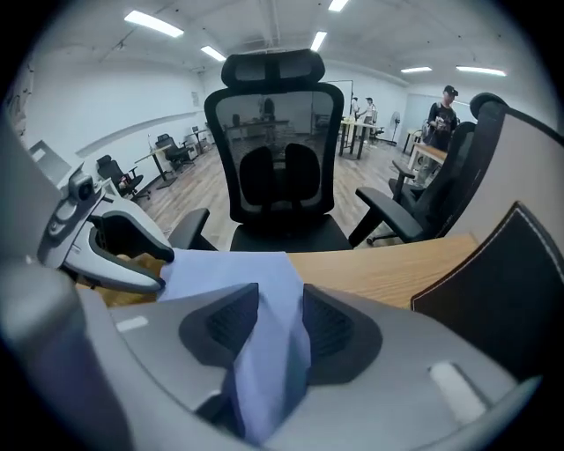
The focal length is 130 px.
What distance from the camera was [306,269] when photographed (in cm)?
12.6

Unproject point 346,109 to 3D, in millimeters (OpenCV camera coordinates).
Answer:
(1528, -2636, 2442)

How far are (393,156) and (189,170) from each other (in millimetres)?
5271

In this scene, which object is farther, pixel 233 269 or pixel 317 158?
pixel 317 158

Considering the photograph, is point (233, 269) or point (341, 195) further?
point (341, 195)

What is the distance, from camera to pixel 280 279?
0.396 ft

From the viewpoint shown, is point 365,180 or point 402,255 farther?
point 365,180

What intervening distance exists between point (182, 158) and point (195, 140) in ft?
4.46

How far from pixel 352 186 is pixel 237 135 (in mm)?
1730

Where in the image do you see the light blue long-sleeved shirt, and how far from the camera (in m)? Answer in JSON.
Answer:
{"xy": [232, 269], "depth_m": 0.130}

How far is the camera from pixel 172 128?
2.72 metres

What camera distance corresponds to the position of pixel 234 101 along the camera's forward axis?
380 millimetres

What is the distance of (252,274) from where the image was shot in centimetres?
12.6

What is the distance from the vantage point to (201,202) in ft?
5.47

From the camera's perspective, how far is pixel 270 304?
10.4cm

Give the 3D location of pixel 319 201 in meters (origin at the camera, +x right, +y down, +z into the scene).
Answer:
(0.170, -0.088, 0.595)

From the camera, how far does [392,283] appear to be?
10.4 centimetres

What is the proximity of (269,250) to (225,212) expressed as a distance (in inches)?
44.52
